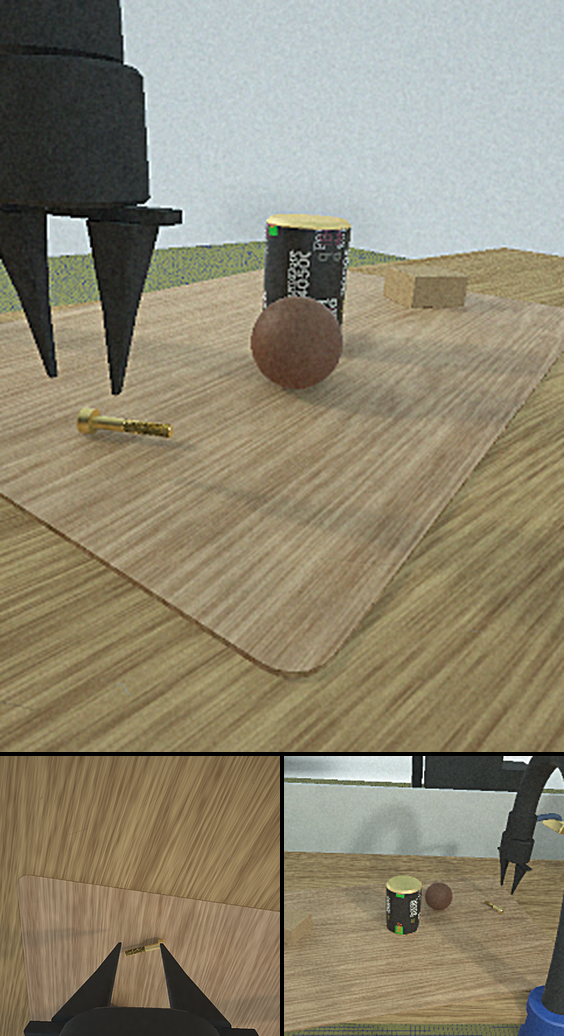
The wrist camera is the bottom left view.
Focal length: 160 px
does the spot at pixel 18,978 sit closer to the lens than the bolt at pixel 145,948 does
No.

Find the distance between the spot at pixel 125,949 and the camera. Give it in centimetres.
Approximately 22.3 centimetres.

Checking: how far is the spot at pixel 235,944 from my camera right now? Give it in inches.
Approximately 8.5 inches.

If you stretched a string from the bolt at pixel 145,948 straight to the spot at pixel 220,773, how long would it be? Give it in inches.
Approximately 8.3 inches.

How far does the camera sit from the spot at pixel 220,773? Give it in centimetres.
Approximately 16.0 centimetres.

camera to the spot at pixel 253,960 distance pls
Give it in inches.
Approximately 8.8 inches.

